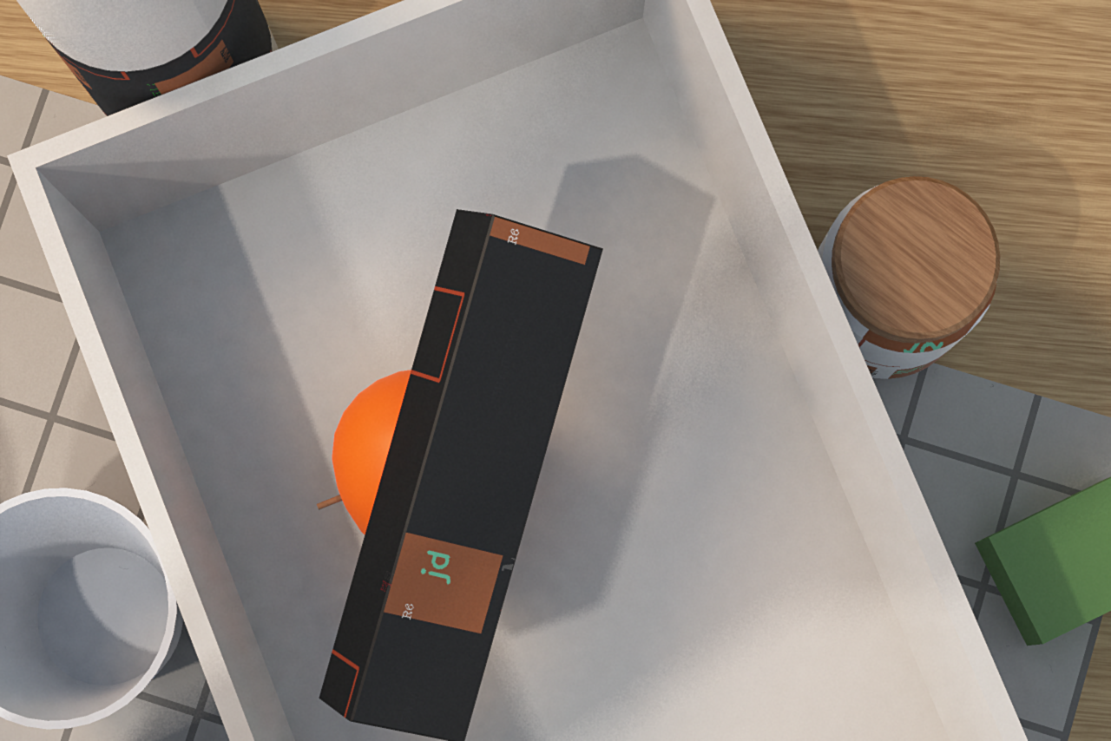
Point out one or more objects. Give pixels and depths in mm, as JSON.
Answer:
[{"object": "jar", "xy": [911, 271], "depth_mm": 852}]

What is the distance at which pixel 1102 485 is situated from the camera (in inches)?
35.68

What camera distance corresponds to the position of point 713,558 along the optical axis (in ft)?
3.06

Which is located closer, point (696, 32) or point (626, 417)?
point (696, 32)

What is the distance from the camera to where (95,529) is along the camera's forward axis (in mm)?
898

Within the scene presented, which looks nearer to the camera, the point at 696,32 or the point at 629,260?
the point at 696,32

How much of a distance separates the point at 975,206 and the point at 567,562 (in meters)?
0.22

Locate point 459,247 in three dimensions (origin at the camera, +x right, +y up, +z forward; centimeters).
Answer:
(-3.5, 4.5, 83.9)

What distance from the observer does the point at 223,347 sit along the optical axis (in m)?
0.94

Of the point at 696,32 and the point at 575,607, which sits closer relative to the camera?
the point at 696,32

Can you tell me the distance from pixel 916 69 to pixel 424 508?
0.987 ft

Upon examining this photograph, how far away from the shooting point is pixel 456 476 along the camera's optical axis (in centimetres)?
82.5

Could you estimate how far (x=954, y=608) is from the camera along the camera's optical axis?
2.663 feet

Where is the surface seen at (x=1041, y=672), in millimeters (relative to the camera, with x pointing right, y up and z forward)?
(197, -122, 927)

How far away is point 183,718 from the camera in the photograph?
3.036ft

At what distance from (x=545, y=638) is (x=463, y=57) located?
236 millimetres

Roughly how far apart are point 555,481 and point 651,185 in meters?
0.13

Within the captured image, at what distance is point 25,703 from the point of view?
33.58 inches
